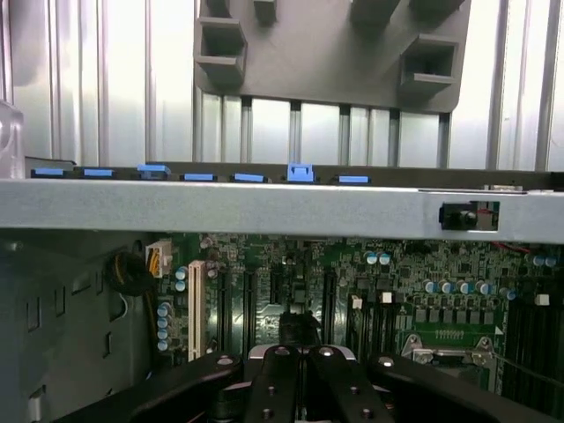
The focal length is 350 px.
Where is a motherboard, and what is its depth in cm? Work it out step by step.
Pixel: (427, 301)
Edges: (159, 292), (507, 318)
Span in pixels = sqrt((507 - 159)**2 + (318 - 292)**2) = 349 px
Real span ~ 27.2 cm
Depth = focal length * real span / span in pixels = 350 * 27.2 / 349 = 27.3 cm
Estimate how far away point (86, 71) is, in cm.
27.3
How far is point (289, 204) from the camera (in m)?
0.114
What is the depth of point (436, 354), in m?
0.267
